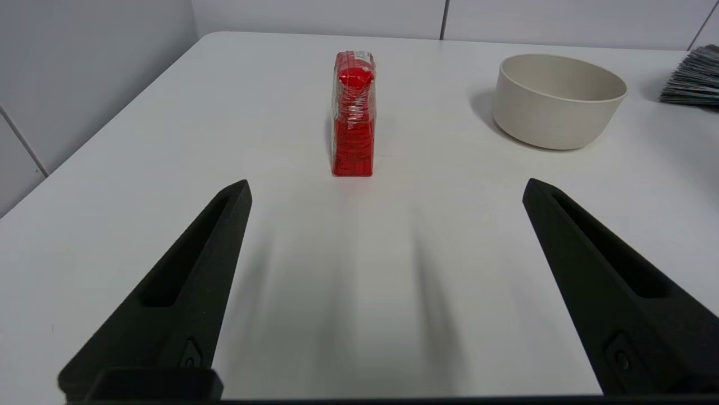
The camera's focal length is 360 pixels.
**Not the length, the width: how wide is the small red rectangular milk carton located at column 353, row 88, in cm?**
3.2

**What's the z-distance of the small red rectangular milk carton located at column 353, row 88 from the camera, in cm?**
25.3

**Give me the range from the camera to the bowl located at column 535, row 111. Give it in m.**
0.322

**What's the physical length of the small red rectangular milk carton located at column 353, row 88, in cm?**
9.5

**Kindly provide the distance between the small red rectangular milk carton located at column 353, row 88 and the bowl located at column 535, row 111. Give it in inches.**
6.9

